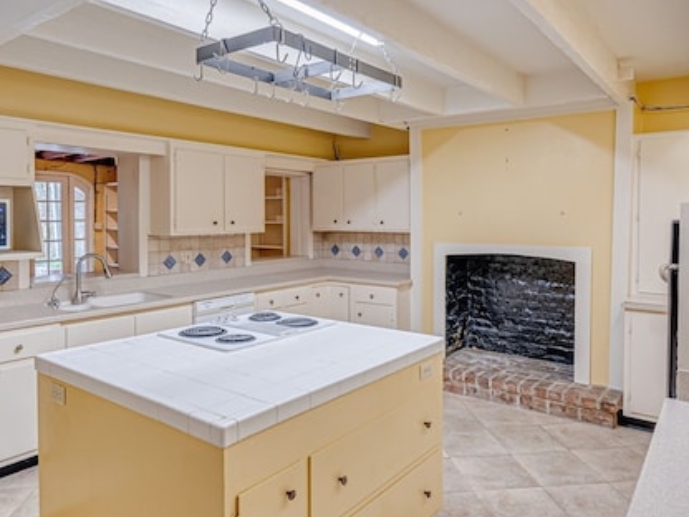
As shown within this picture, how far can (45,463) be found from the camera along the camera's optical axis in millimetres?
2193

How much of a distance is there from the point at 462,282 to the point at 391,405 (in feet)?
9.81

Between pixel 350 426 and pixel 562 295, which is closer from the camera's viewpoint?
pixel 350 426

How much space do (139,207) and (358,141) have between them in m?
2.49

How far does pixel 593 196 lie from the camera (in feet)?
12.9

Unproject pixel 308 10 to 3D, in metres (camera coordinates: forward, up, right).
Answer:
(2.45, 1.15, -0.16)

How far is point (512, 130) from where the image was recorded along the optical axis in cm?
427

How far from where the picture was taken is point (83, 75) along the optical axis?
3.28 m

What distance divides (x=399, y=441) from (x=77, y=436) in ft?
4.09

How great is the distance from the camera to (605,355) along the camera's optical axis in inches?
158

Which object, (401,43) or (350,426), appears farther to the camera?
(401,43)

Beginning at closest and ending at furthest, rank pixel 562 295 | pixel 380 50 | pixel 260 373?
pixel 260 373 < pixel 380 50 < pixel 562 295

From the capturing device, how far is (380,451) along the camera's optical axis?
7.17ft

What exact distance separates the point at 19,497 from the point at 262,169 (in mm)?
2979

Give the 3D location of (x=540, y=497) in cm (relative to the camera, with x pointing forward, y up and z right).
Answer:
(288, -126, 104)

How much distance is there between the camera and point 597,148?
12.8 ft

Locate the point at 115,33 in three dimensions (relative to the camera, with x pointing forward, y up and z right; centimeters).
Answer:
(273, 115, -117)

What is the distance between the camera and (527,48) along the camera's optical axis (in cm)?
323

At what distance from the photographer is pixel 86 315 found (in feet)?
10.8

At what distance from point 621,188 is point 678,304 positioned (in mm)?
2158

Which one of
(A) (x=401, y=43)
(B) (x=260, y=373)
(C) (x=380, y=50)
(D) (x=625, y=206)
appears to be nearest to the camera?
(B) (x=260, y=373)

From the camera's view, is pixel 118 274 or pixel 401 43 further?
pixel 118 274

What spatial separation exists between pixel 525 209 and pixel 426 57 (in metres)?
2.01
